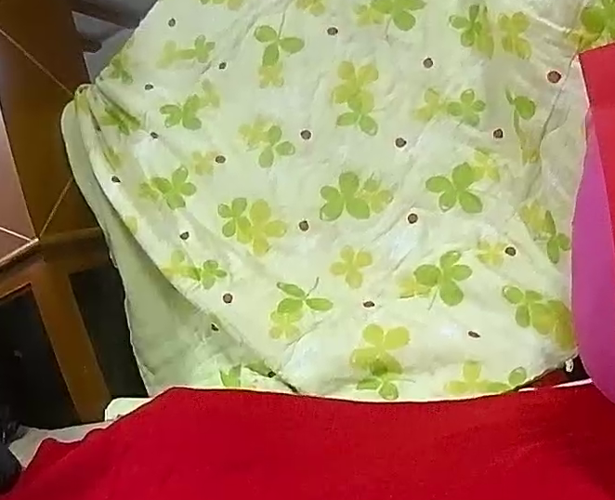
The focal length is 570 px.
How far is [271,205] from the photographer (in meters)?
1.087

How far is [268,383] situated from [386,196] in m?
0.396

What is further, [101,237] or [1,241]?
[101,237]

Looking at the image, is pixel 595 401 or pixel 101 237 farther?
pixel 101 237

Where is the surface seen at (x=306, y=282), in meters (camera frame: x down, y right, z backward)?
(0.057, -0.002, -1.022)

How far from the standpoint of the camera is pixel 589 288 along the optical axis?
57.4 centimetres

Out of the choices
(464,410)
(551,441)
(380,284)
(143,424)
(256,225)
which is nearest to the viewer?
(551,441)

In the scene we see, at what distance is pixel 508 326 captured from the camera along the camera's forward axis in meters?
0.850

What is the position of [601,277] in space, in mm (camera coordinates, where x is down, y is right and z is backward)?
(11, 301, -539)

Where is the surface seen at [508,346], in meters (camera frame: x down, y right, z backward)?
(0.135, 0.308, -0.831)

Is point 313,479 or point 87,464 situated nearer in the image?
point 313,479

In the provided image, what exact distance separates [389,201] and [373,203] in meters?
0.029

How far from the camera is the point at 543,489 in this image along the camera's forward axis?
42.3 cm

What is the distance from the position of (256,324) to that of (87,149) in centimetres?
58.4

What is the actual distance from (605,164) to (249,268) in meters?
0.776

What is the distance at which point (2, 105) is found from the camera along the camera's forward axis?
42.43 inches

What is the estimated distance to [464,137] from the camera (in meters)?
0.987

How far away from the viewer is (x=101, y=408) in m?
1.089

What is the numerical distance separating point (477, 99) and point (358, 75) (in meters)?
0.225

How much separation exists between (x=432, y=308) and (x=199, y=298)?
1.327 feet

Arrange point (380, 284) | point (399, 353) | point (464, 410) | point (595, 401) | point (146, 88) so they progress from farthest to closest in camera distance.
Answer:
1. point (146, 88)
2. point (380, 284)
3. point (399, 353)
4. point (464, 410)
5. point (595, 401)

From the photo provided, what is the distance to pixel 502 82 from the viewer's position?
886mm

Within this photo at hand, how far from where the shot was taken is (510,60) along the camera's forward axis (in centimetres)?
78.8
